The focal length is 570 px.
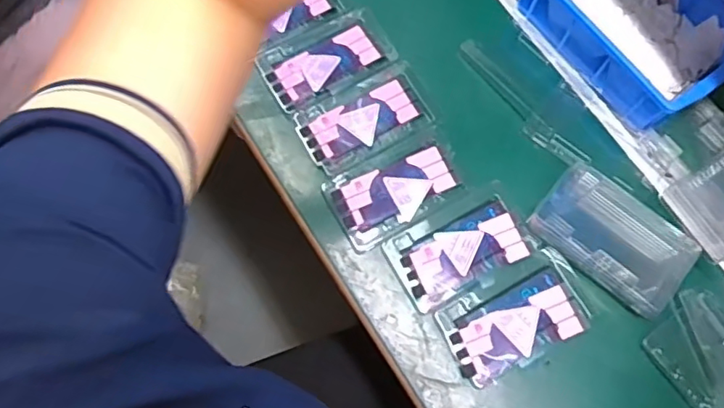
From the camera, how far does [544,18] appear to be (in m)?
0.572

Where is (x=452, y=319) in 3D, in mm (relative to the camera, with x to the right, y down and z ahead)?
(79, 100, 497)

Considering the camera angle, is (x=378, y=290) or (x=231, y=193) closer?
(x=378, y=290)

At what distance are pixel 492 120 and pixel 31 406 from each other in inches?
18.58

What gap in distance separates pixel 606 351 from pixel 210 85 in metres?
0.393

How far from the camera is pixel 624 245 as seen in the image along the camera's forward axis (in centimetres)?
50.6

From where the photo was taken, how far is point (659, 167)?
54.2cm

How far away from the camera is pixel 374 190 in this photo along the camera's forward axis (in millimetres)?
529

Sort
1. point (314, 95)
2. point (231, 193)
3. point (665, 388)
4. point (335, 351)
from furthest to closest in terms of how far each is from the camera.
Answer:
point (231, 193) > point (335, 351) > point (314, 95) > point (665, 388)

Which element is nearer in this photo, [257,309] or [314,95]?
[314,95]

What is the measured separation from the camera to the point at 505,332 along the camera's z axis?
488 mm

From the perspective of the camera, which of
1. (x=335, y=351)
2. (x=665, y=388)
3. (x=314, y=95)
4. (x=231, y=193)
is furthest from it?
(x=231, y=193)

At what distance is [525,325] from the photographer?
0.490 metres

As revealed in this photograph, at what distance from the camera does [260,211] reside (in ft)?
3.704

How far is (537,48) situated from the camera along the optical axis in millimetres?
582

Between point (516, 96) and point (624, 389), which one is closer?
point (624, 389)

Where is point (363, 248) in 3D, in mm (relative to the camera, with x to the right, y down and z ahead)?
(1, 40, 518)

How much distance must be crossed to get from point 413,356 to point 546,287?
0.131 metres

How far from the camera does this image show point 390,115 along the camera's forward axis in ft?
1.823

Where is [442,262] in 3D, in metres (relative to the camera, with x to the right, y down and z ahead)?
(0.072, 0.052, 0.509)

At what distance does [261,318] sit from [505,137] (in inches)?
31.41

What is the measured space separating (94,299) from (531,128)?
0.446m

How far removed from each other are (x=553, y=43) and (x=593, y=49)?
4.5cm
